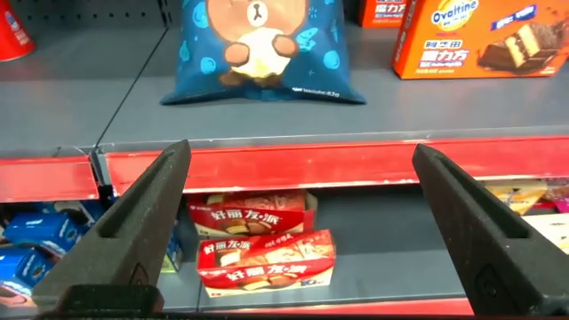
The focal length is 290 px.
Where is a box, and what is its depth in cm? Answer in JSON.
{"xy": [260, 263], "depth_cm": 50.0}
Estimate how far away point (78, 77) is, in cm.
35.0
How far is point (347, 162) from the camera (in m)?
0.263
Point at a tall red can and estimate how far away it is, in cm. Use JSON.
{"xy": [16, 44], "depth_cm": 37.9}
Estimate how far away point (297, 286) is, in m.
0.570
